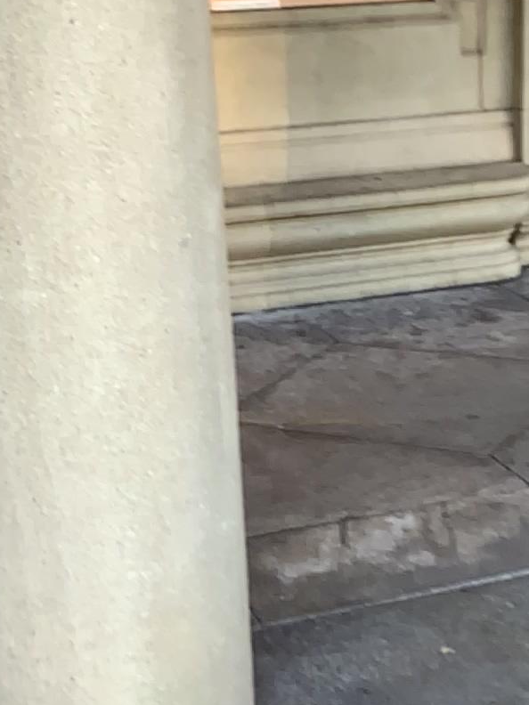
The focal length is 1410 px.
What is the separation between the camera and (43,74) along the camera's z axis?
1707 millimetres

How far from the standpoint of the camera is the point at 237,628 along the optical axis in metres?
2.04

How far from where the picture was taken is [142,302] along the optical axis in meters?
1.82

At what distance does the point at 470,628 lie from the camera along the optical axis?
10.6 feet

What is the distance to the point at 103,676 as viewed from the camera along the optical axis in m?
1.92

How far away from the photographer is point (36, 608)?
1920mm

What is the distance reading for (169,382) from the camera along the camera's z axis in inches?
74.0

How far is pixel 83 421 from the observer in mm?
1827

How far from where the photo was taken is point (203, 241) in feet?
6.19
